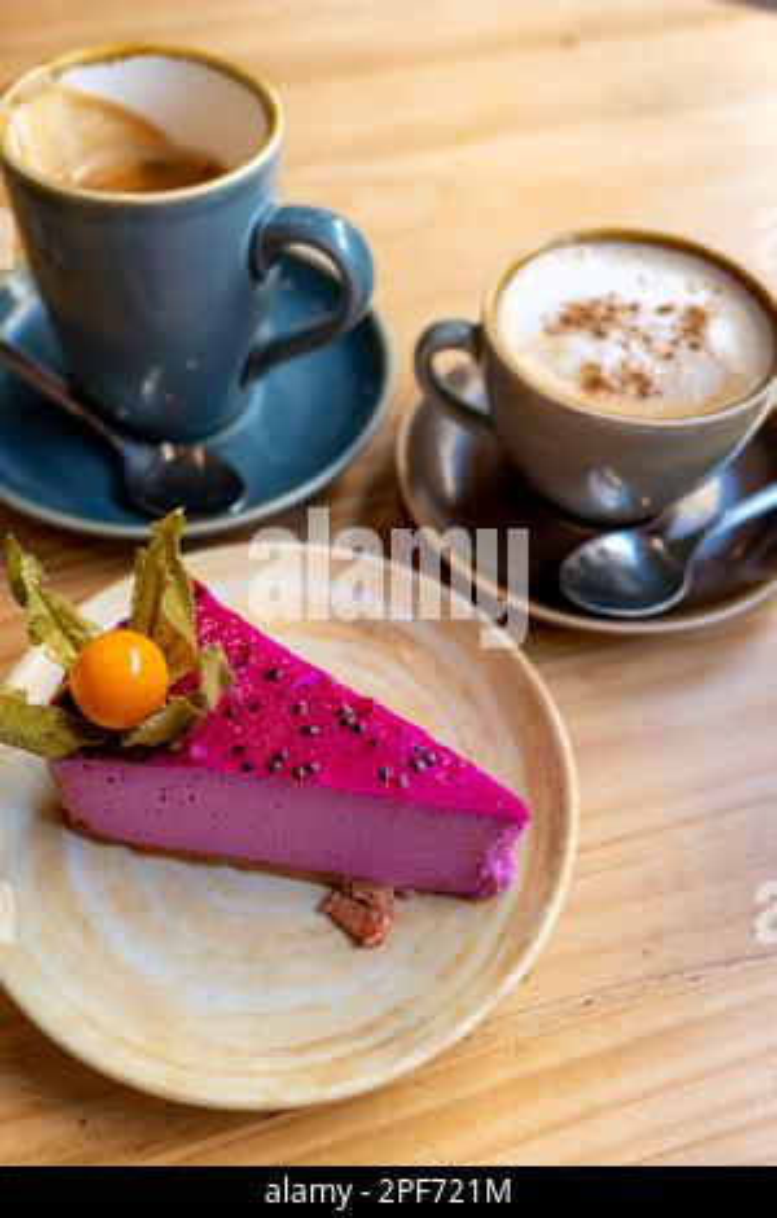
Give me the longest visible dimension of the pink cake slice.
11.1 centimeters
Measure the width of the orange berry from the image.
2.1 centimeters
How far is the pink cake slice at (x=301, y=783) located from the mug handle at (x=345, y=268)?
14.8 centimeters
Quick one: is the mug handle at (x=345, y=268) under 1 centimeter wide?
No
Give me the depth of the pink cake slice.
43.6 centimeters
